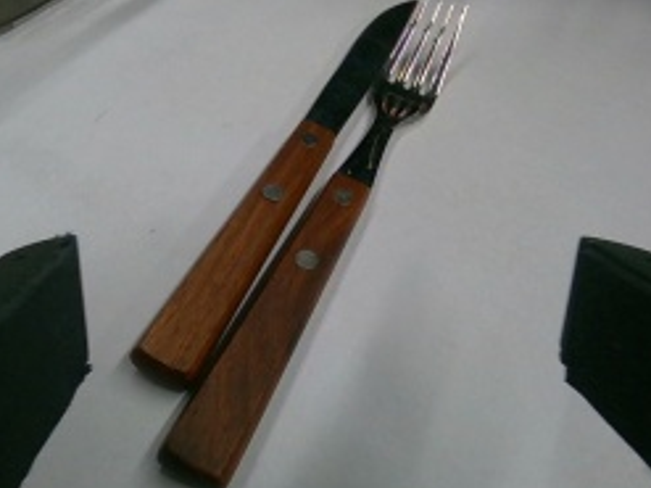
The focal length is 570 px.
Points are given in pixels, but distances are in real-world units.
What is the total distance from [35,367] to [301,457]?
0.07 m

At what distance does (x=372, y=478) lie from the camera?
0.436 feet

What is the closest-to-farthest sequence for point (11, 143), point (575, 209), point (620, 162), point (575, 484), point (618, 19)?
point (575, 484)
point (11, 143)
point (575, 209)
point (620, 162)
point (618, 19)

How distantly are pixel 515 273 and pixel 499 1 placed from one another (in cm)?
17.1

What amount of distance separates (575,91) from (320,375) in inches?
7.08

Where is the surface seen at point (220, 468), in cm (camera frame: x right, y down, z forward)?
(-2.2, 4.6, 11.7)

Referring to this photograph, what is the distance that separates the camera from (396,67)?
23.0 centimetres

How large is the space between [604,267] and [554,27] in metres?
0.23

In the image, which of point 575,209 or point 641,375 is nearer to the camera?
point 641,375

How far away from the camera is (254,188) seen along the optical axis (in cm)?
16.7

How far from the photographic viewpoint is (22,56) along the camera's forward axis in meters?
0.19

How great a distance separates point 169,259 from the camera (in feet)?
0.51

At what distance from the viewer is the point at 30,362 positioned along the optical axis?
2.82 inches

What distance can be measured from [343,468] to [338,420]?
0.01 m

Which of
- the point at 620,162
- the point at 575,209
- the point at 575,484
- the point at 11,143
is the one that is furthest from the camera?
the point at 620,162

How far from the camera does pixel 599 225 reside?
0.20 m

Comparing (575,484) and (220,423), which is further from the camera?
(575,484)

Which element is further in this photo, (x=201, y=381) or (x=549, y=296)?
(x=549, y=296)

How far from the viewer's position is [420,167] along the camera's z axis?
0.658 feet

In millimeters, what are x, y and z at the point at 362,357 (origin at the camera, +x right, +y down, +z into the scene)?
(9, 29, 151)

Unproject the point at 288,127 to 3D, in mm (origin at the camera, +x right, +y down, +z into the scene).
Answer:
(-13, -41, 199)

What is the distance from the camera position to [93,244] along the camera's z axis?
15.4 centimetres

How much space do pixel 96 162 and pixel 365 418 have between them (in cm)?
11.0
